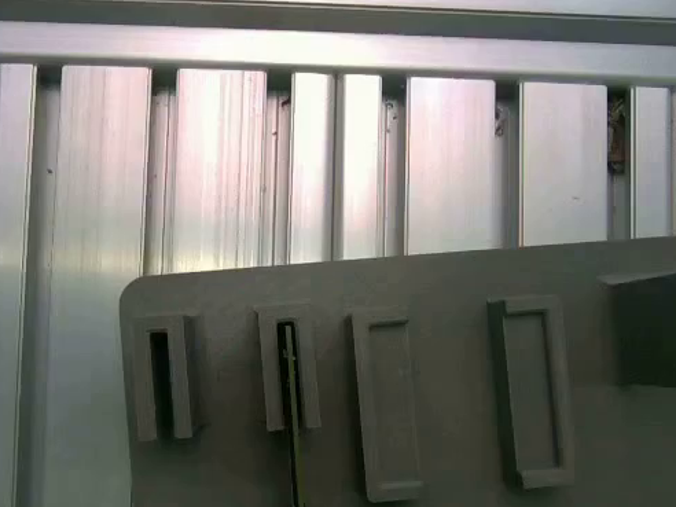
What would you say the width of the grey rectangular holder at <528, 335> is in inches? Digits only. 0.8
Tell me how long the grey rectangular holder at <528, 335> is, end to end. (Unit: inches) Digits only. 2.3
What depth does the camera see the grey rectangular holder at <528, 335> at in inches? Digits only. 6.7
